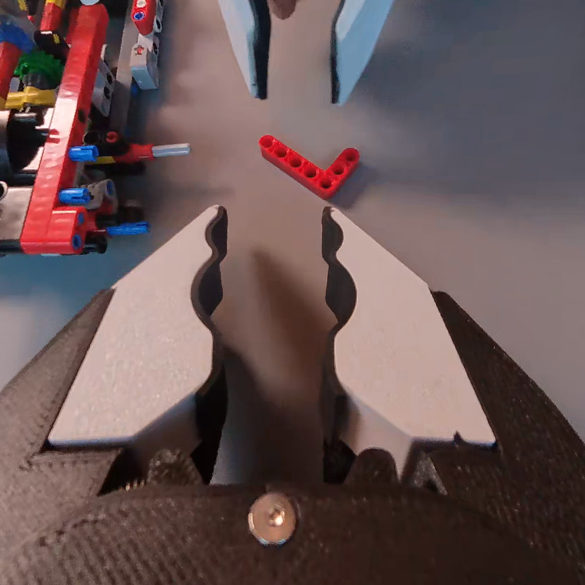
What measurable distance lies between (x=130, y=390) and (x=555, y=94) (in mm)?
203

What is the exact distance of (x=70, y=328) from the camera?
83mm

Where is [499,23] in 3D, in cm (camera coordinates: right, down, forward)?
(9.9, -12.9, 17.9)

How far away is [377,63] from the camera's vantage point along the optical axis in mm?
178

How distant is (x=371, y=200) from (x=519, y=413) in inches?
4.28

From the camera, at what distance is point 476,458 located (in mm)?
66

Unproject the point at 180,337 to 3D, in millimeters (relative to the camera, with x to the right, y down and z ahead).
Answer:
(-23, 9, 82)

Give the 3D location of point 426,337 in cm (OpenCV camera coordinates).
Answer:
(2.8, 0.9, 8.5)

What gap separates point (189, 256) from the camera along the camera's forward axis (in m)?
0.104

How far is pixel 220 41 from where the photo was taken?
18.6 cm

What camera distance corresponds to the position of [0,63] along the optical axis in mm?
137

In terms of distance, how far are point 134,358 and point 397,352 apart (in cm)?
5.1

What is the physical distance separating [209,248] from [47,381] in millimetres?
50

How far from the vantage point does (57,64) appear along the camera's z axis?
0.511ft

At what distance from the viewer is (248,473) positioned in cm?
14.2

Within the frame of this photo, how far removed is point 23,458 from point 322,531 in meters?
0.046

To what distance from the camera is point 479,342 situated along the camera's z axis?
84 mm
